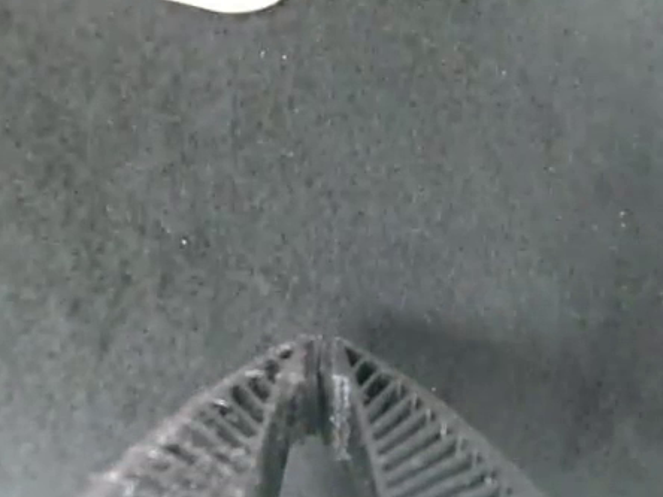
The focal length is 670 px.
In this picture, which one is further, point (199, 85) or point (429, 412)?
point (199, 85)

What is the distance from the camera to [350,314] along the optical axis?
0.561 ft

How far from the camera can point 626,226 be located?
175 millimetres

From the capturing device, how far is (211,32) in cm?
17.9

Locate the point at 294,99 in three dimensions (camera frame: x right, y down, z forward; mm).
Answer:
(-9, -39, 178)

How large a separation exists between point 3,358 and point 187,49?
0.09 metres

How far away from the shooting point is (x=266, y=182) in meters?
0.17

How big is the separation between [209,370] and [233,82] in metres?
0.07

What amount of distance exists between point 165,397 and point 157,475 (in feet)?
0.23

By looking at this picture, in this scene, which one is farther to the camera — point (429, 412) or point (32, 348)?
point (32, 348)

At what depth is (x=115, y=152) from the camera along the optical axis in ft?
0.57

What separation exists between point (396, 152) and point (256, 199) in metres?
0.04

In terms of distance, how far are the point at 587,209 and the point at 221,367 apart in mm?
104

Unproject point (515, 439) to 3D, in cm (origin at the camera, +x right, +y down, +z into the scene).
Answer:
(4.7, 4.9, 16.8)

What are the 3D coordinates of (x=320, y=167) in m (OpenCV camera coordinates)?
(-0.003, -0.021, 0.176)

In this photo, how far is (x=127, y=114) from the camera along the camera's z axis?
0.577 feet

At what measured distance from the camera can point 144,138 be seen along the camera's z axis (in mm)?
175

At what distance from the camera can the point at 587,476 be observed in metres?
0.17

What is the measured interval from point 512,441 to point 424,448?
0.07 m

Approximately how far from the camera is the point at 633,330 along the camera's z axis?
0.563ft

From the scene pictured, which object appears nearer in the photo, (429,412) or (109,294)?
(429,412)
